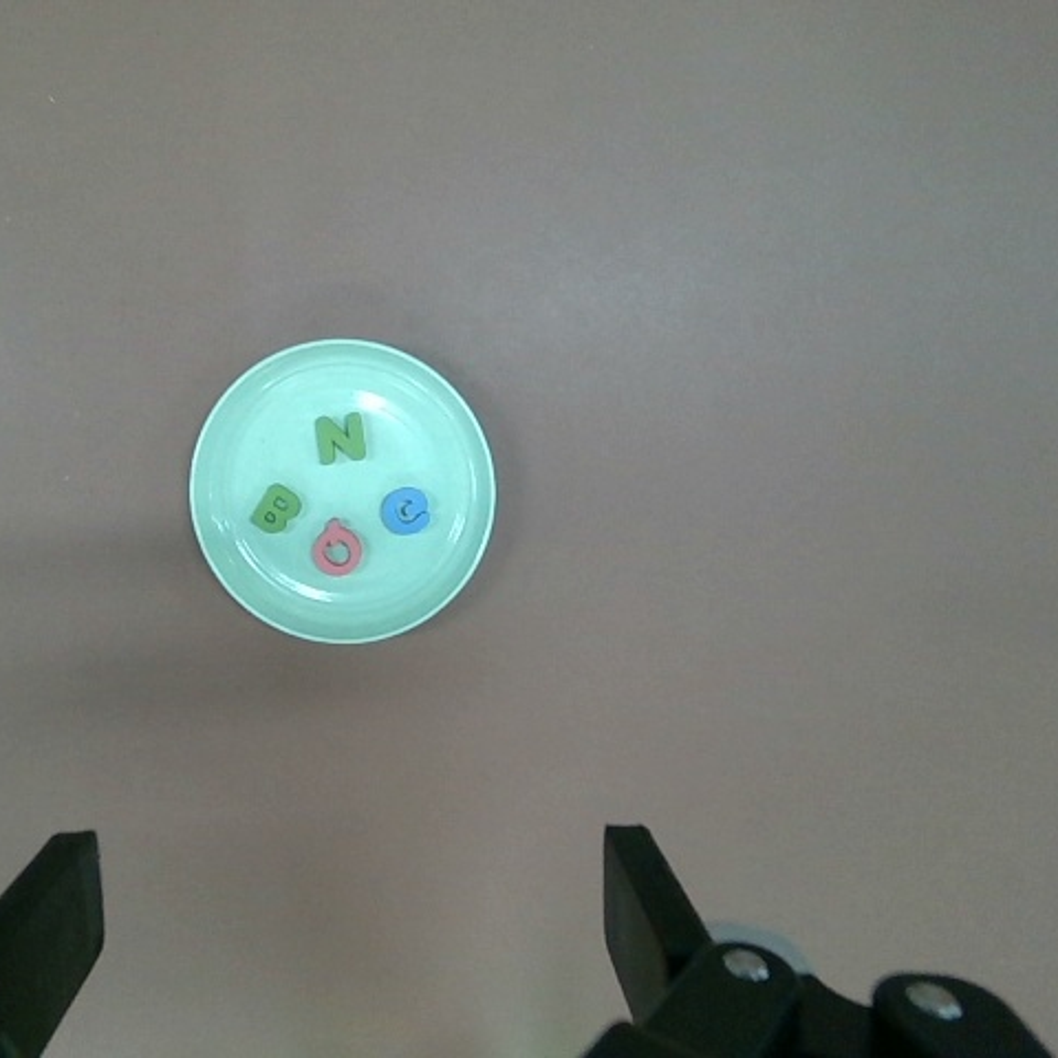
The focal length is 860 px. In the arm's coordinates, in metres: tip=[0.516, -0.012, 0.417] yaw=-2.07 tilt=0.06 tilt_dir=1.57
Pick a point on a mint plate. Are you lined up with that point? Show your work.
Mint plate: at (230, 554)
Spot straight below the gripper: (416, 533)
Offset right in the picture ≈ -0.124 m
Offset up in the picture ≈ -0.012 m
Picture right, in the arm's axes = (cos(yaw), sin(yaw)) = (cos(-2.07), sin(-2.07)) = (-0.479, -0.878)
Picture up, in the arm's axes = (-sin(yaw), cos(yaw)) = (0.878, -0.479)
Move = offset right * picture right + offset up * picture up = -0.124 * (-0.479, -0.878) + (-0.012) * (0.878, -0.479) = (0.049, 0.115) m
New position = tip + move = (0.516, -0.012) + (0.049, 0.115) = (0.565, 0.103) m
Length of the move = sqrt(0.049^2 + 0.115^2) = 0.125 m
Lined up (within 0.02 m)? 0.125 >= 0.02, so no
